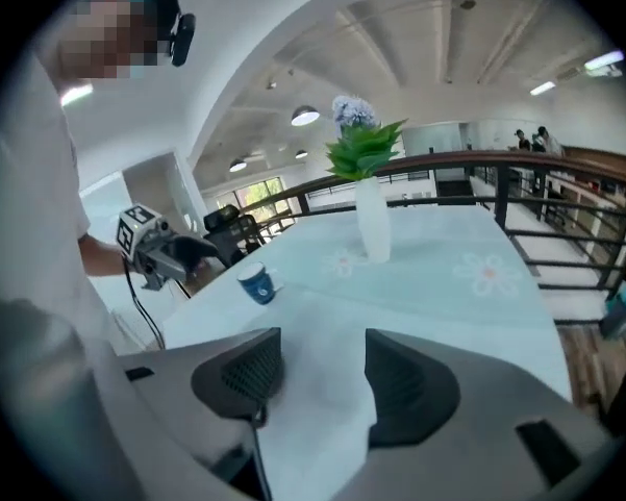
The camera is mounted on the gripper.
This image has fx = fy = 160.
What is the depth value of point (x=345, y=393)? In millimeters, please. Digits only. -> 172
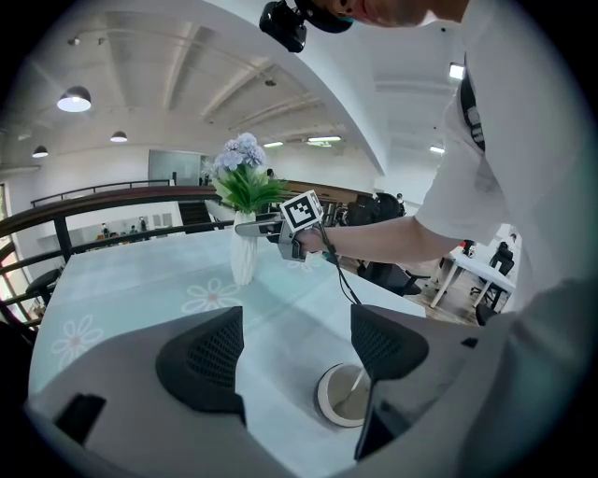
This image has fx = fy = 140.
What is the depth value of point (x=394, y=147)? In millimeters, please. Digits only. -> 3897
